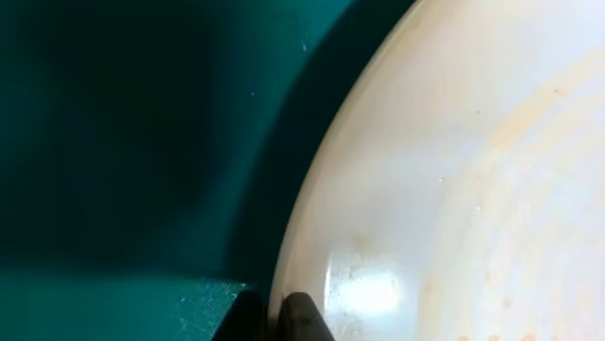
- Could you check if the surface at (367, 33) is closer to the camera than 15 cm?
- yes
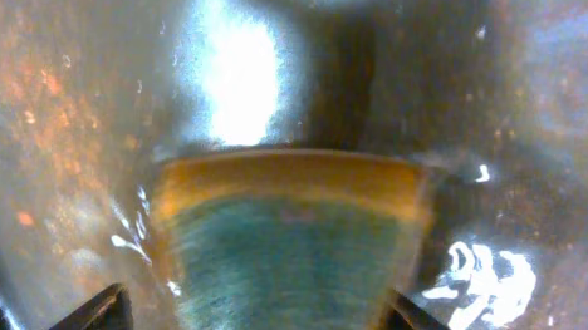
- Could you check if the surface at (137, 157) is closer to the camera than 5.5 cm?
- no
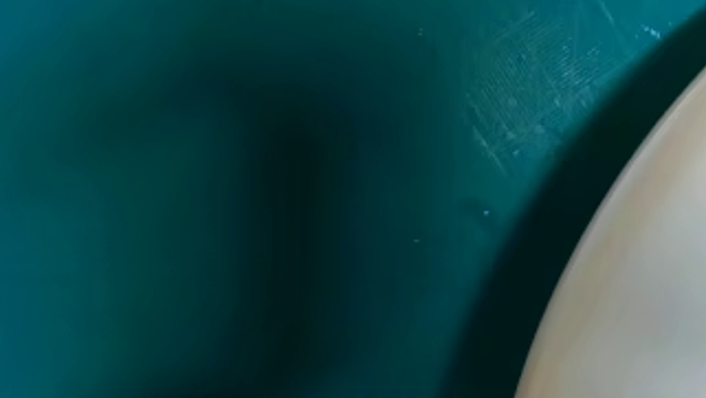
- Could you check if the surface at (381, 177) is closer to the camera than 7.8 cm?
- no
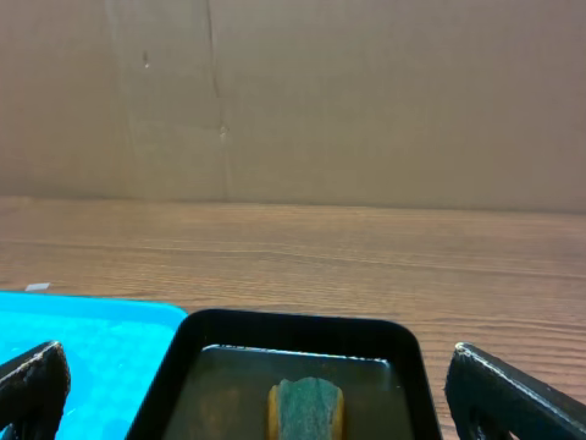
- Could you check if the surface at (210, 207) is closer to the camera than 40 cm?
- no
